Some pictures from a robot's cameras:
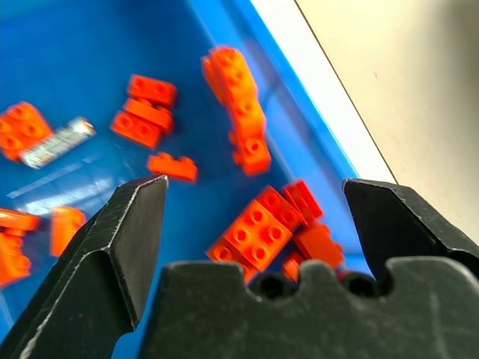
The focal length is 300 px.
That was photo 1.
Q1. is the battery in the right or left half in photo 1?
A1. Left.

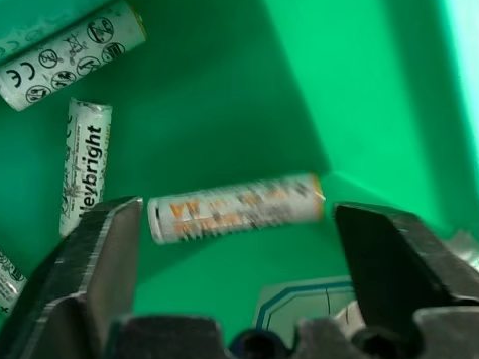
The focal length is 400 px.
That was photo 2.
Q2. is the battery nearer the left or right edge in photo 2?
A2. Left.

